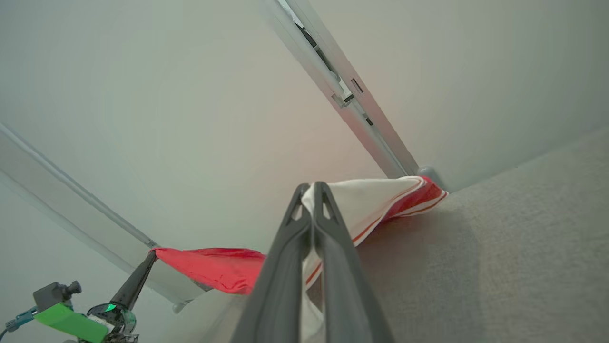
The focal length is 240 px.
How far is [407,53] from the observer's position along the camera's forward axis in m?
0.43

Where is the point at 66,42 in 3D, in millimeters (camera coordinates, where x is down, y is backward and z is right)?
(-336, -576, -621)

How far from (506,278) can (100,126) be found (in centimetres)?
99.4

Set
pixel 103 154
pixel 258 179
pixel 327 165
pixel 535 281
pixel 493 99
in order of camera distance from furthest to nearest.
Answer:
pixel 103 154 > pixel 258 179 > pixel 327 165 > pixel 493 99 > pixel 535 281

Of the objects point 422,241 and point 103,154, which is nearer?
point 422,241

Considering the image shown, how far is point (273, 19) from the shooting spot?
0.45 meters

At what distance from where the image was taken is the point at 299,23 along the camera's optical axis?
44.6cm

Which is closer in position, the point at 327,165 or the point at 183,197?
the point at 327,165

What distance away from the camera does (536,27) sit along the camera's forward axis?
355 mm

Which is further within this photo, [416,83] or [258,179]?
[258,179]

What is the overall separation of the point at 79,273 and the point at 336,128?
99.4cm

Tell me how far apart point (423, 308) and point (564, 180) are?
17.4 cm

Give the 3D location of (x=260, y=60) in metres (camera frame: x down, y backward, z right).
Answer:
(-0.234, -0.496, -0.091)

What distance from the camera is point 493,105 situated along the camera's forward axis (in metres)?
0.44

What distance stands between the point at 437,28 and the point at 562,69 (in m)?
0.23

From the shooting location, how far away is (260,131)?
0.59 meters

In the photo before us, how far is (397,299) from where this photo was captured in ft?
0.72

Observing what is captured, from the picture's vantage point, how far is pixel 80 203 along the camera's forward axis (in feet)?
2.88

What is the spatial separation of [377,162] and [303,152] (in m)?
0.18

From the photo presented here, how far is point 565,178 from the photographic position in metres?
0.20

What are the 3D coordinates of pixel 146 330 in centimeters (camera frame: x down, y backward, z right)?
(59.7, -84.4, -58.6)

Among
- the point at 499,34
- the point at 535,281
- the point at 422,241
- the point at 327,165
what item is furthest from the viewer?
the point at 327,165

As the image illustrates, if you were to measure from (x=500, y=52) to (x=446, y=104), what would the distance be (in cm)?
11.5
